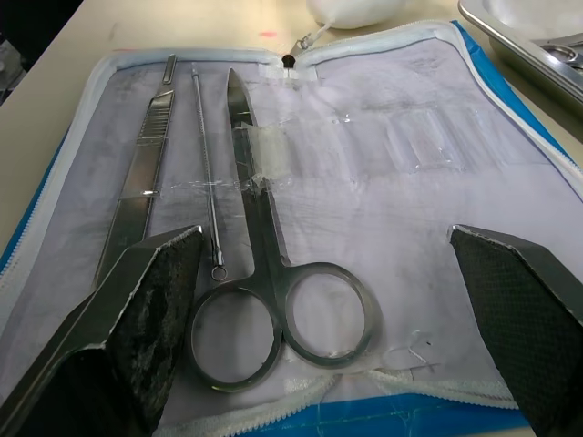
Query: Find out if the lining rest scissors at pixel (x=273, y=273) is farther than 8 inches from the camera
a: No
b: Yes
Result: a: No
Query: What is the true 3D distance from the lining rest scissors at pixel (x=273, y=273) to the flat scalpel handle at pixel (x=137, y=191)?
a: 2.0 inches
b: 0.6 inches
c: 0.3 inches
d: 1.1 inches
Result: a: 2.0 inches
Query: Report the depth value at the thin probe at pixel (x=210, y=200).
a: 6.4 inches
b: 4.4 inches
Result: b: 4.4 inches
